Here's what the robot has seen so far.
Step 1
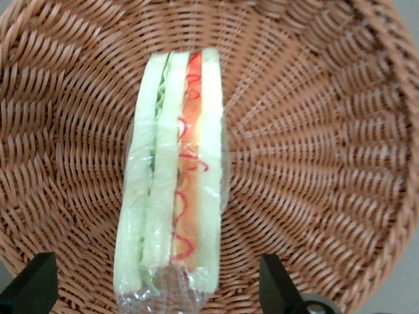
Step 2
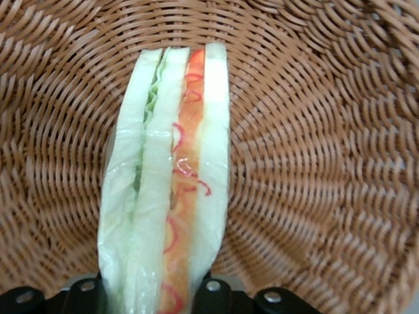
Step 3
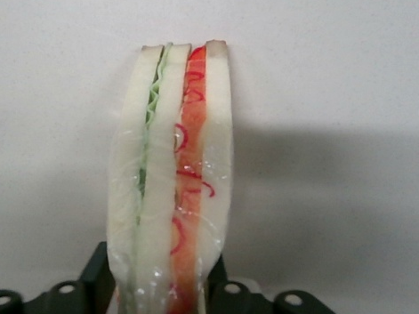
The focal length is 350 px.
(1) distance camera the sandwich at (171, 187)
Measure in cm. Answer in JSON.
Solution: {"value_cm": 13.2}
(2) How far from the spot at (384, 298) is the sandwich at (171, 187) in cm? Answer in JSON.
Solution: {"value_cm": 17.7}
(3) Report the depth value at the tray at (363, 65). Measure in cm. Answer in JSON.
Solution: {"value_cm": 19.1}
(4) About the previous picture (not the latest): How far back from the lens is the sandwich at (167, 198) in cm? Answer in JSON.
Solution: {"value_cm": 13.6}
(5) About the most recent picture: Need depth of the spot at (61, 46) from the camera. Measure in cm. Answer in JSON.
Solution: {"value_cm": 18.9}
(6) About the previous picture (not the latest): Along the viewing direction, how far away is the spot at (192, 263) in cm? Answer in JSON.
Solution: {"value_cm": 12.8}
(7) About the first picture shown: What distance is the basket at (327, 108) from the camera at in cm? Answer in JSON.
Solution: {"value_cm": 25.3}
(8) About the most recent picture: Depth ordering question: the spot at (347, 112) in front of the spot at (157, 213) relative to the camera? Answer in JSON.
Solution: {"value": false}
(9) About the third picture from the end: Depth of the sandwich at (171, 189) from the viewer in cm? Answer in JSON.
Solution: {"value_cm": 16.2}
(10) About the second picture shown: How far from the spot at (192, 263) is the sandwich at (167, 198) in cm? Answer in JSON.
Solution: {"value_cm": 2.6}
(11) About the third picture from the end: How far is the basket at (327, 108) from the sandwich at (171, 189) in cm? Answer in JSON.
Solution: {"value_cm": 14.6}
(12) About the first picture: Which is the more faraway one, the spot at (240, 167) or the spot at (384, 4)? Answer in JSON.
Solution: {"value": "spot at (240, 167)"}
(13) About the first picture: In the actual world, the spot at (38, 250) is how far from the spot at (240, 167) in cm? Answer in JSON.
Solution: {"value_cm": 15.8}
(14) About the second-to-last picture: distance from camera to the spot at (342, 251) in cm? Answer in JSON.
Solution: {"value_cm": 23.3}
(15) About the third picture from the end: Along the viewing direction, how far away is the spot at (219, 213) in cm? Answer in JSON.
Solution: {"value_cm": 16.6}
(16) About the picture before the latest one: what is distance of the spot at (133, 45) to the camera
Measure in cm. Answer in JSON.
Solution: {"value_cm": 21.0}
